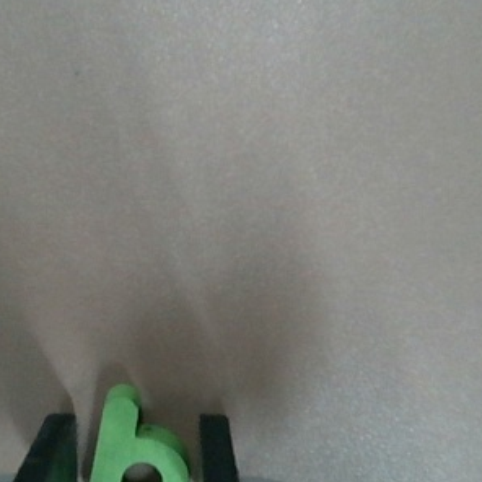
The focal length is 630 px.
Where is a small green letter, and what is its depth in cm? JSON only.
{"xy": [126, 443], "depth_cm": 15.0}
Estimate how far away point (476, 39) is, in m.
0.14
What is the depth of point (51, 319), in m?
0.16
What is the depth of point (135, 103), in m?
0.15
